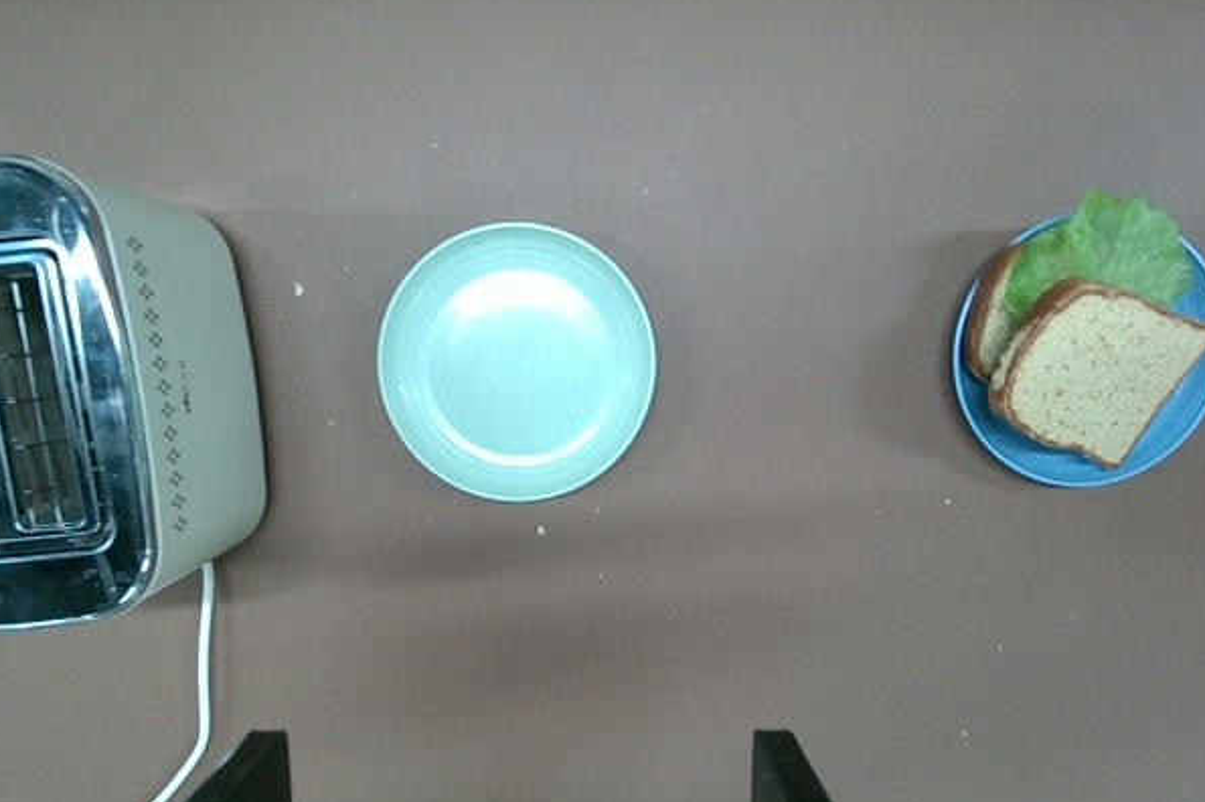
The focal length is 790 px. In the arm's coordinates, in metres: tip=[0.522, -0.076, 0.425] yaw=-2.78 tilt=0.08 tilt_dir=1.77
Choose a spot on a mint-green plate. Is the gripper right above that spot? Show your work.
Mint-green plate: at (517, 361)
Going straight down, the gripper lands at: (567, 439)
Error right in the image ~ -0.036 m
Error up in the image ~ 0.058 m
Image right, in the arm's axes = (cos(yaw), sin(yaw)) = (cos(-2.78), sin(-2.78)) = (-0.935, -0.354)
Image up, in the arm's axes = (-sin(yaw), cos(yaw)) = (0.354, -0.935)
Move = error right * image right + error up * image up = -0.036 * (-0.935, -0.354) + 0.058 * (0.354, -0.935) = (0.054, -0.041) m
New position = tip + move = (0.522, -0.076) + (0.054, -0.041) = (0.576, -0.117) m
Distance to move = sqrt(0.054**2 + (-0.041)**2) = 0.068 m
Lined up (within 0.02 m)? 0.068 >= 0.02, so no
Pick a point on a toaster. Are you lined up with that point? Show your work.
Toaster: at (63, 389)
Going straight down, the gripper lands at: (567, 439)
Error right in the image ~ -0.259 m
Error up in the image ~ 0.056 m
Image right, in the arm's axes = (cos(yaw), sin(yaw)) = (cos(-2.78), sin(-2.78)) = (-0.935, -0.354)
Image up, in the arm's axes = (-sin(yaw), cos(yaw)) = (0.354, -0.935)
Move = error right * image right + error up * image up = -0.259 * (-0.935, -0.354) + 0.056 * (0.354, -0.935) = (0.262, 0.039) m
New position = tip + move = (0.522, -0.076) + (0.262, 0.039) = (0.784, -0.037) m
Distance to move = sqrt(0.262**2 + 0.039**2) = 0.265 m
Lined up (within 0.02 m)? 0.265 >= 0.02, so no
